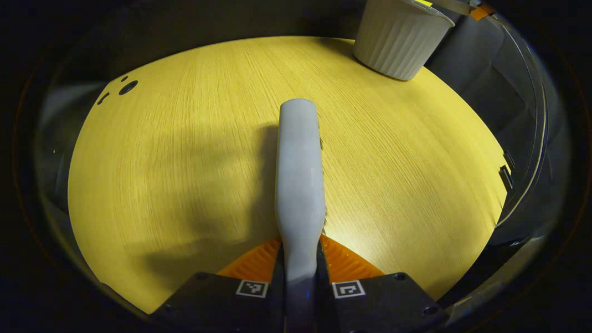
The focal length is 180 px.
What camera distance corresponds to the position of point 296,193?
11.6cm

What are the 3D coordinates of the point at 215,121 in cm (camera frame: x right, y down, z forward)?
(-10.0, -6.3, 19.6)

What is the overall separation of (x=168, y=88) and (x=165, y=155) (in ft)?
0.532

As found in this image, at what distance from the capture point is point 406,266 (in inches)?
5.38

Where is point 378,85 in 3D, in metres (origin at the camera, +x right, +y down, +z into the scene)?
(0.154, -0.171, 0.274)

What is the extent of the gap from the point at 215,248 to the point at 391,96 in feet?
1.182

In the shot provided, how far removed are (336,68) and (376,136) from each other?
0.181m

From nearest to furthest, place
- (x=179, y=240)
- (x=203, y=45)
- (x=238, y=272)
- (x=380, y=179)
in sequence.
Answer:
(x=238, y=272) → (x=179, y=240) → (x=380, y=179) → (x=203, y=45)

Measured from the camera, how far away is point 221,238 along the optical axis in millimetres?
142

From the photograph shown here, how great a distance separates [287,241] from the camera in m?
0.107

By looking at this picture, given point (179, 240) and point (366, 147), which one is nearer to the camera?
point (179, 240)

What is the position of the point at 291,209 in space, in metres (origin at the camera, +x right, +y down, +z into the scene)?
(-0.003, 0.032, 0.113)

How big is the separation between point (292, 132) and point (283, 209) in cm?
6.9

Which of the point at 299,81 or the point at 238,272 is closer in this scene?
the point at 238,272

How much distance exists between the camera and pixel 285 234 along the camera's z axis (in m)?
0.109

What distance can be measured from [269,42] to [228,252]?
0.461m

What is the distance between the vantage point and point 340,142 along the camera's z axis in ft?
0.665

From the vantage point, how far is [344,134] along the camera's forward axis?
8.20 inches

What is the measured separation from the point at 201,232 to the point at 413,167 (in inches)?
10.26

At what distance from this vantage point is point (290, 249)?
0.341 ft

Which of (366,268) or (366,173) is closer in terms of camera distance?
(366,268)

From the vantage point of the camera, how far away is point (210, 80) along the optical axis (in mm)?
234

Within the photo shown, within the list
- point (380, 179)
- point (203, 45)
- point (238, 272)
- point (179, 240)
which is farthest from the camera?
point (203, 45)
